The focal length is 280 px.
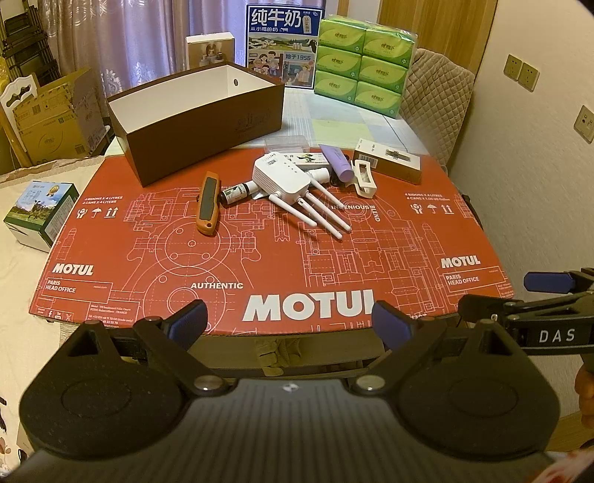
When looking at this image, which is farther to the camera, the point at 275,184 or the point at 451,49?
the point at 451,49

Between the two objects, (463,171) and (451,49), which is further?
(463,171)

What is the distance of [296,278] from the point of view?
1.189ft

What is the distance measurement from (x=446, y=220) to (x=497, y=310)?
376 mm

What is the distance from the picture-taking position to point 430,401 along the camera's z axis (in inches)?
1.91

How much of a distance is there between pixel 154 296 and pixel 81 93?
3.999ft

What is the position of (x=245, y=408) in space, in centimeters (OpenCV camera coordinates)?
(-1.0, 3.8, 5.1)

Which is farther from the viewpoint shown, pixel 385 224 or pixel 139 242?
pixel 385 224

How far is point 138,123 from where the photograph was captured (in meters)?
0.58

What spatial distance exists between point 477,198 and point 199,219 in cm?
108.3

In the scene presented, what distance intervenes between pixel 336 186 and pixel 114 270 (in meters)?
0.40

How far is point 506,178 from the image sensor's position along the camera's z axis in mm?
780

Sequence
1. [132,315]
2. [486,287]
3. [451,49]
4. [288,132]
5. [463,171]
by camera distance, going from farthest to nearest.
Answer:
[463,171] → [451,49] → [288,132] → [486,287] → [132,315]

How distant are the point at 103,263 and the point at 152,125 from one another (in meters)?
0.23

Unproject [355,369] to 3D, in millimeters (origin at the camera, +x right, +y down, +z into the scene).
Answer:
(182, 375, 690)

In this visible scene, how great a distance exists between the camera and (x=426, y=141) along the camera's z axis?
984mm

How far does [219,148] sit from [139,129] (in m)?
0.18

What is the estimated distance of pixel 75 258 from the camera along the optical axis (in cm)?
34.2

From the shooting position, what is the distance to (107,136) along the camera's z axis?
1.25 m

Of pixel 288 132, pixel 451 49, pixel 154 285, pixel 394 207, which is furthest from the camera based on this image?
pixel 451 49

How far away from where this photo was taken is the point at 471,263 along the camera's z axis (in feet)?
1.29

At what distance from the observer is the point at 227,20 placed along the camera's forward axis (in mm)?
1251

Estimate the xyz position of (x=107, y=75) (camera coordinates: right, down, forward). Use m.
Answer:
(-1.225, -1.069, 1.327)
